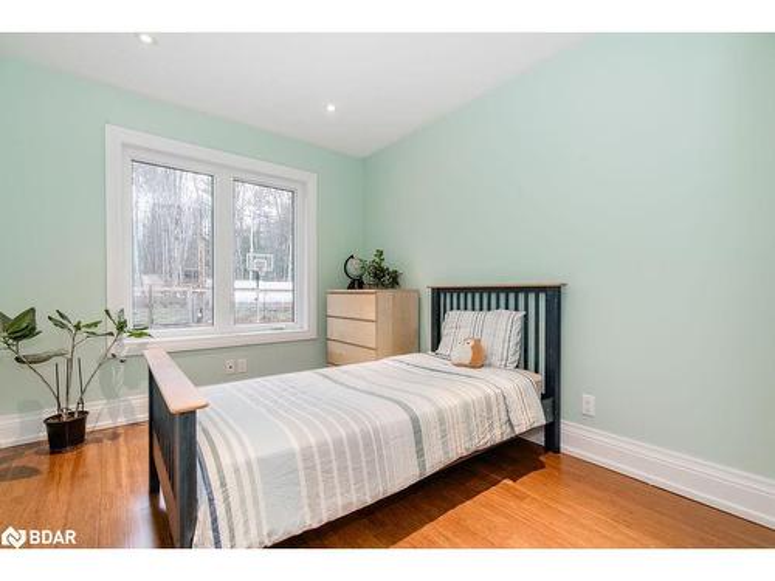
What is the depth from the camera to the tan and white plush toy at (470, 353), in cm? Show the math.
Edge pixels: (450, 355), (485, 355)
Real size parallel to the image plane ≈ 21.8 cm
Size in the image = 485 - 450 = 35 px
Focal length ≈ 360 px
Depth = focal length * real size / size in the image = 360 * 21.8 / 35 = 224.2 cm
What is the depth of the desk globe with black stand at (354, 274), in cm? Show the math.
Edge pixels: (353, 254), (353, 289)
Real size parallel to the image plane ≈ 36.4 cm
Size in the image = 289 - 254 = 35 px
Depth = focal length * real size / size in the image = 360 * 36.4 / 35 = 374.4 cm
